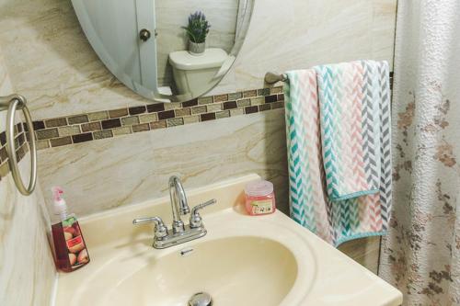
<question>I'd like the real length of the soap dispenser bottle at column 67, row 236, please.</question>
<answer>Roughly 19.8 cm.</answer>
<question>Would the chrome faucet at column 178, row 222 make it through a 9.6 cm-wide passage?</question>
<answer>No.</answer>
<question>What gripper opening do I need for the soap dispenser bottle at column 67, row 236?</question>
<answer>Roughly 6.8 cm.</answer>
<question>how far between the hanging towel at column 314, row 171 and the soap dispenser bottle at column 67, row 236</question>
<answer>Roughly 66.7 cm.</answer>
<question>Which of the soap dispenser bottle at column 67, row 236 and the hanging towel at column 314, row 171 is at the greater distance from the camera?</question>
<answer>The hanging towel.</answer>
